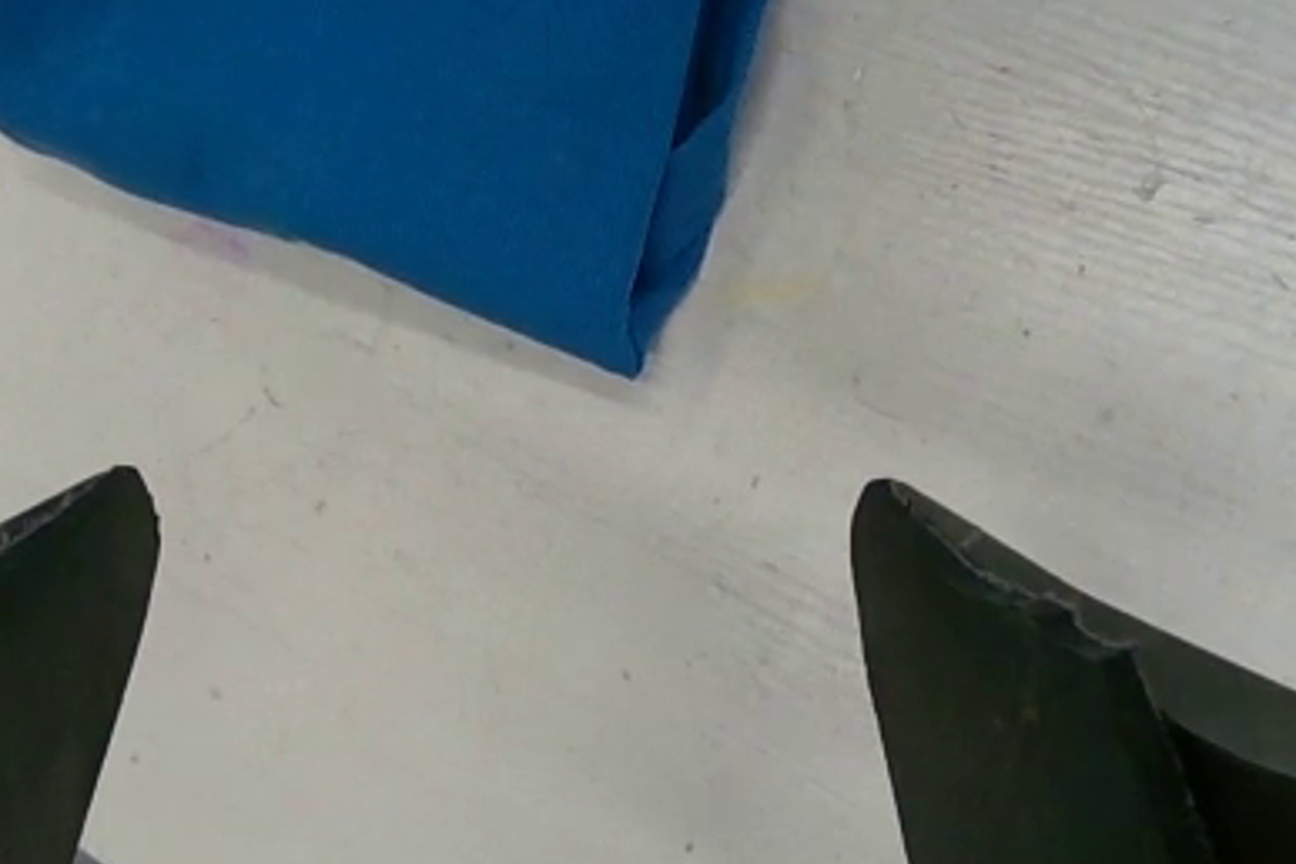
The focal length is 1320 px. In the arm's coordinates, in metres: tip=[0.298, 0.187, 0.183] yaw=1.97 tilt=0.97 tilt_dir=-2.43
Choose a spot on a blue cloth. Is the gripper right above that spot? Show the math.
Blue cloth: pixel (430, 28)
Spot straight below the gripper: (824, 452)
Gap right in the picture ~ -0.083 m
Gap up in the picture ~ 0.097 m
Picture right, in the arm's axes = (cos(yaw), sin(yaw)) = (cos(1.97), sin(1.97)) = (-0.389, 0.921)
Picture up, in the arm's axes = (-sin(yaw), cos(yaw)) = (-0.921, -0.389)
Move = gap right * picture right + gap up * picture up = -0.083 * (-0.389, 0.921) + 0.097 * (-0.921, -0.389) = (-0.057, -0.114) m
Target = tip + move = (0.298, 0.187) + (-0.057, -0.114) = (0.241, 0.073) m
Distance to move = sqrt((-0.057)**2 + (-0.114)**2) = 0.127 m
Lined up (within 0.02 m)? 0.127 >= 0.02, so no
